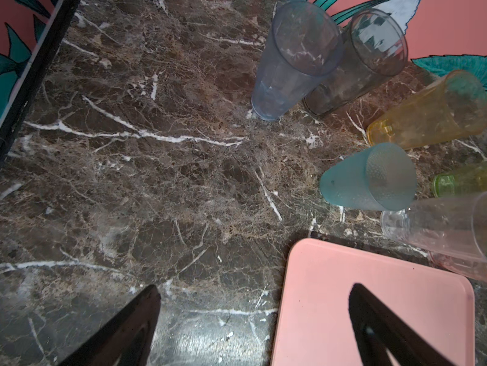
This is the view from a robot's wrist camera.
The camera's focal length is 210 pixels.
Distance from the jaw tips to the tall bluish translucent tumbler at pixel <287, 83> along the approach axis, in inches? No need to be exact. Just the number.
8

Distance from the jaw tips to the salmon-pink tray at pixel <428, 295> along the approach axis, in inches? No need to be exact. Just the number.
7

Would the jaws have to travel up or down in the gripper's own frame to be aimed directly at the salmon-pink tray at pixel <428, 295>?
down

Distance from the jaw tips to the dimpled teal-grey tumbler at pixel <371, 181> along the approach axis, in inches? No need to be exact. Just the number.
6

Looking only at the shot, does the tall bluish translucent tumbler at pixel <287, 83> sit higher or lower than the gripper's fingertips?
higher

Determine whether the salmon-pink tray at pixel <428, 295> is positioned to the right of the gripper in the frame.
yes

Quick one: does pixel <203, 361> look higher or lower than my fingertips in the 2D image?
lower

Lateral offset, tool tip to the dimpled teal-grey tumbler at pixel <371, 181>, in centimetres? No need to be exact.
right: 14

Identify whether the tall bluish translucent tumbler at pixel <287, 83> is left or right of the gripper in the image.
right

